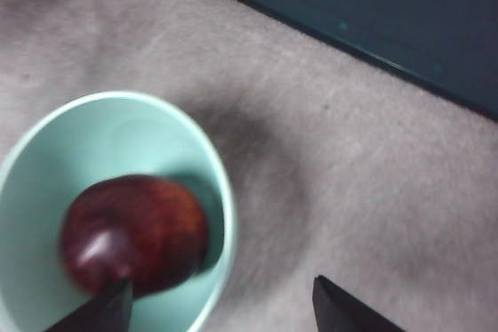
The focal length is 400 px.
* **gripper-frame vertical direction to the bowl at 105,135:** up
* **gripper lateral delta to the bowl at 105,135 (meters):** 0.058 to the left
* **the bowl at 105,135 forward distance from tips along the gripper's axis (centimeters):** 9.1
